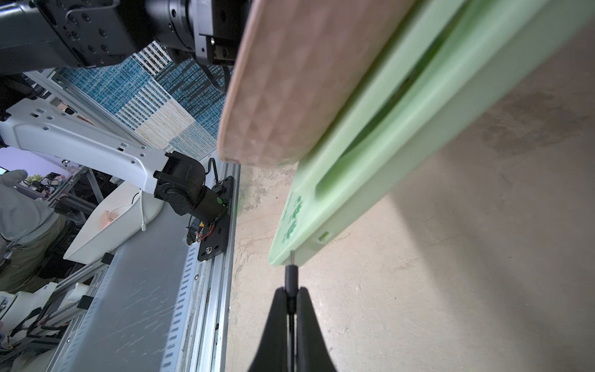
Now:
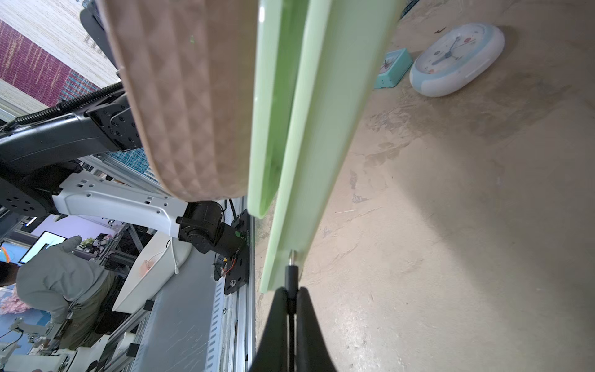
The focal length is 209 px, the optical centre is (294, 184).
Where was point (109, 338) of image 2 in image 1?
[57, 286]
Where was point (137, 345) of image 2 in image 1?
[90, 298]
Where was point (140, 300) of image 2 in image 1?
[97, 252]
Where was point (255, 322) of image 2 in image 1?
[230, 293]
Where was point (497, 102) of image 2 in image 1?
[514, 118]
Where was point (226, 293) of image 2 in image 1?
[200, 259]
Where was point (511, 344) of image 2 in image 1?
[493, 350]
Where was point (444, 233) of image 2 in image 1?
[442, 236]
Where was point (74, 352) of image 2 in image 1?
[14, 296]
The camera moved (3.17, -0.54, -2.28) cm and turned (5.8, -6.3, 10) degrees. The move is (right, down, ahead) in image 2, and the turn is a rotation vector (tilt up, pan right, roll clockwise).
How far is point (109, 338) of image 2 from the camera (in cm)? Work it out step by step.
In image 1: (57, 286)
Lens distortion: small, but non-square pixels can throw off triangulation
Depth by eye ≈ 81.9 cm
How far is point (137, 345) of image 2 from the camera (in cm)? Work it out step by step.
In image 1: (90, 298)
Lens distortion: small, but non-square pixels can throw off triangulation
Depth by eye ≈ 63.4 cm
